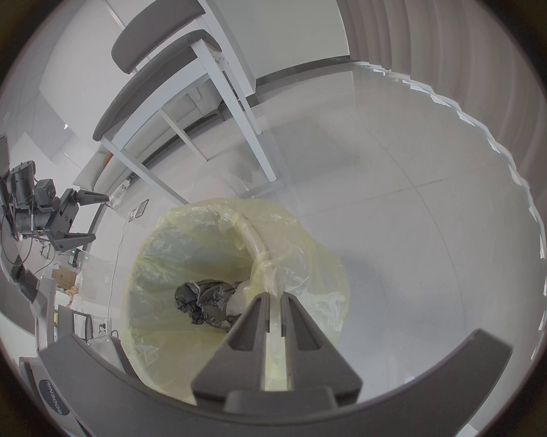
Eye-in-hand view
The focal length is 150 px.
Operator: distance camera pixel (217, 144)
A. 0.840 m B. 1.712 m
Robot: A
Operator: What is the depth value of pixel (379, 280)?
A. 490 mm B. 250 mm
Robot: B
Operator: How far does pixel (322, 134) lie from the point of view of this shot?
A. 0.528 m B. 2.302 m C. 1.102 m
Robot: A
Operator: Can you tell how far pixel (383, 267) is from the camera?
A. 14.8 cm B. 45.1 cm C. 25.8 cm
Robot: C
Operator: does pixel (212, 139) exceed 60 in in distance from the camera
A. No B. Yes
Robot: A
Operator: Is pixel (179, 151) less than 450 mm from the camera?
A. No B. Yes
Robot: A
